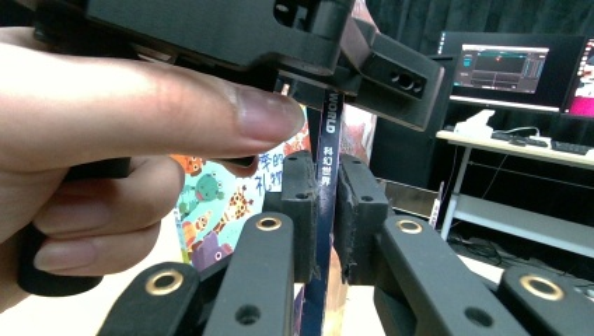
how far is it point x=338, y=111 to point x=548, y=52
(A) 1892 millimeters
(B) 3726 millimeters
(A)
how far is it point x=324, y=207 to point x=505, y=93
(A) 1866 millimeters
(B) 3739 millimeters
(A)
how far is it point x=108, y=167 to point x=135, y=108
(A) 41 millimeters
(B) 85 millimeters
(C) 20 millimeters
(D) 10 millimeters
(A)
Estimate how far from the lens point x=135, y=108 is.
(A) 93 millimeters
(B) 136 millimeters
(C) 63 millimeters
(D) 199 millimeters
(C)
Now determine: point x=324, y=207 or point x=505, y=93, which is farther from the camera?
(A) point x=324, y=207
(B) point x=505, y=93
(B)
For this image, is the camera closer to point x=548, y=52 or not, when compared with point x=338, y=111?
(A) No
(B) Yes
(A)
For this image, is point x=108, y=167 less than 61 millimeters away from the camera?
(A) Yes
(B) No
(B)
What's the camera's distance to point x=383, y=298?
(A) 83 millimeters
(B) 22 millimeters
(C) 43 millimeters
(A)
